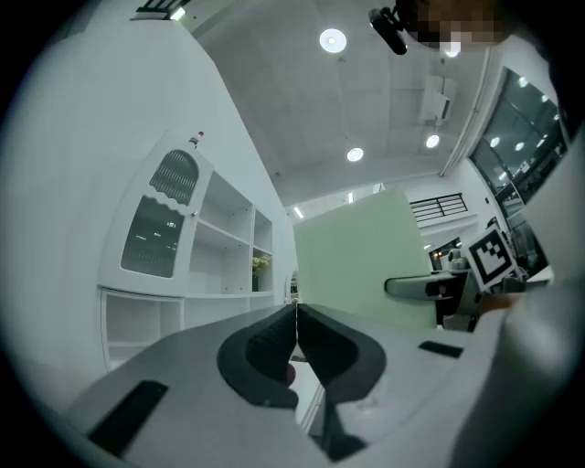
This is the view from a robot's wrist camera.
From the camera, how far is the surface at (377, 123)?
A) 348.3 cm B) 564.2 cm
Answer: A)
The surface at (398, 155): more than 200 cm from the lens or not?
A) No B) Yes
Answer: B)
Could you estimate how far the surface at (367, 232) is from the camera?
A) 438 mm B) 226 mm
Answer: B)
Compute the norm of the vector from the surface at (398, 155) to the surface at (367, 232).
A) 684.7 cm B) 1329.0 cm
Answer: A)
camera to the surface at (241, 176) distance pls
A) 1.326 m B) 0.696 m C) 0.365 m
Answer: A)
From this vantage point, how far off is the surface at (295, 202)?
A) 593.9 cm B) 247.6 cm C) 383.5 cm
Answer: A)
